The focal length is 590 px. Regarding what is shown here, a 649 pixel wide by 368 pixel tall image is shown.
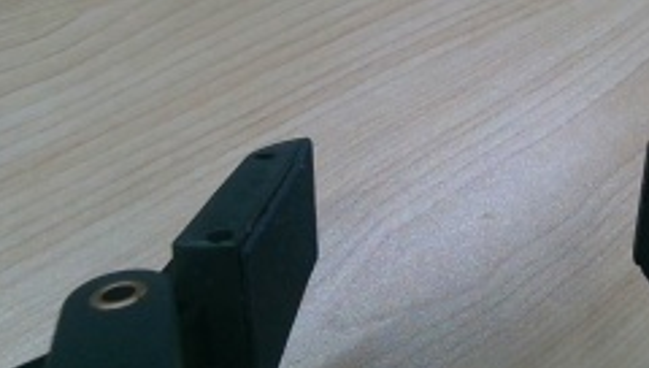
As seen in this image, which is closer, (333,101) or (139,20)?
(333,101)

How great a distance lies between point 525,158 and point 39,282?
11.7 cm

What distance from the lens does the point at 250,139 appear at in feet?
0.521

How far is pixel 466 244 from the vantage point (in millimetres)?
135

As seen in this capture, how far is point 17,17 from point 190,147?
0.266 ft

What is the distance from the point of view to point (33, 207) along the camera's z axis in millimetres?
152

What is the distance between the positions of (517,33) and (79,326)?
0.495 feet

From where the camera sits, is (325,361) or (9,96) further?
(9,96)

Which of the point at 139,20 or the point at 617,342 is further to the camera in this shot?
the point at 139,20

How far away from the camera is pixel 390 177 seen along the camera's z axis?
14.8cm

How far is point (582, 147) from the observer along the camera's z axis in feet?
0.483

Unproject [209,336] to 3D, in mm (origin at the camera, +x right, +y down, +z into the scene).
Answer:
(-13, 18, 74)

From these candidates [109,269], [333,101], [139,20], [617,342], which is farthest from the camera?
[139,20]

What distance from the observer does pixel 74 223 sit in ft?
0.488

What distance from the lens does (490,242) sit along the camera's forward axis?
0.134 meters

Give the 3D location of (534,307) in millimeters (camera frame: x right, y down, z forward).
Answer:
(46, 27, 124)

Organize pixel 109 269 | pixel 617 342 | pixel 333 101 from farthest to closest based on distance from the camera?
1. pixel 333 101
2. pixel 109 269
3. pixel 617 342

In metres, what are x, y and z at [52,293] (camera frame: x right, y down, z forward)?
(-0.057, 0.023, 0.139)

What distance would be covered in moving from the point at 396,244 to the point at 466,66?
0.063 meters

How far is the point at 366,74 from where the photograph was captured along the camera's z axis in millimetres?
170

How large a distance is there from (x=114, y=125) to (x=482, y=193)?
98 millimetres

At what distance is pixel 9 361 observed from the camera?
131 mm
